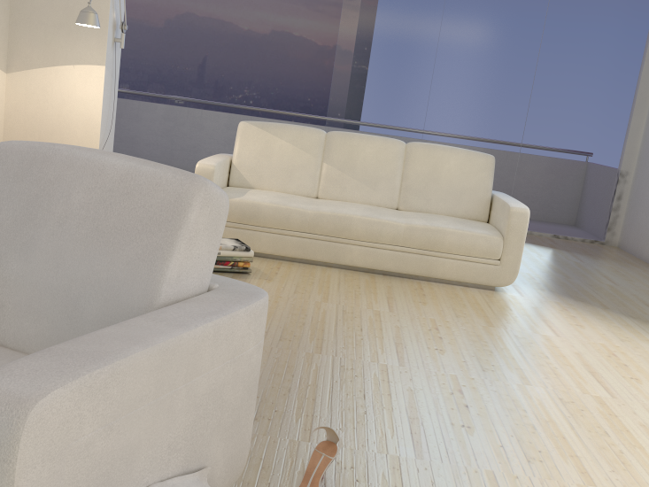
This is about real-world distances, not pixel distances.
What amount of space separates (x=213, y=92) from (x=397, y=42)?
5.93 metres

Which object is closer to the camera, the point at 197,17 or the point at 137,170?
the point at 137,170

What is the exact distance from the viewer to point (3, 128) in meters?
5.62

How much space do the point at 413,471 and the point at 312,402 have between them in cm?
54

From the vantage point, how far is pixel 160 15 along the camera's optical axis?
40.6 feet

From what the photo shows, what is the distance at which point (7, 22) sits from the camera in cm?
547

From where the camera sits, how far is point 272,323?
3679 mm

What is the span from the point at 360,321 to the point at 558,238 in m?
4.82

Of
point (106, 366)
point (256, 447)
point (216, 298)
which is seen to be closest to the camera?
point (106, 366)

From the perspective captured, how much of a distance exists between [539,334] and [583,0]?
4809 millimetres

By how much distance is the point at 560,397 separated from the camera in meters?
3.23

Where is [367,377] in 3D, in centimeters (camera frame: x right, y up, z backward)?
(17, -54, -313)

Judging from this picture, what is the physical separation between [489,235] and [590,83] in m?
3.63

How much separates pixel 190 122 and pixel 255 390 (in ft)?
25.2

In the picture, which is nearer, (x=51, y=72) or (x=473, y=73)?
(x=51, y=72)

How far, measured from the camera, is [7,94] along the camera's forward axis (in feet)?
18.3

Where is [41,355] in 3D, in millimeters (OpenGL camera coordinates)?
(-467, -184, -1270)

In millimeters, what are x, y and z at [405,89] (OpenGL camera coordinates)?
(819, 1548, -8030)

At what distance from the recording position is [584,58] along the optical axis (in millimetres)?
7918

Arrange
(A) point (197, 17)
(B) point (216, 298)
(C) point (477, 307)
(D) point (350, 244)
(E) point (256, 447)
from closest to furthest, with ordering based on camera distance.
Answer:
(B) point (216, 298)
(E) point (256, 447)
(C) point (477, 307)
(D) point (350, 244)
(A) point (197, 17)

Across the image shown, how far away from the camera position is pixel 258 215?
507 centimetres

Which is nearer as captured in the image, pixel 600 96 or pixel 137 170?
pixel 137 170

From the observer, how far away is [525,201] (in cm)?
818
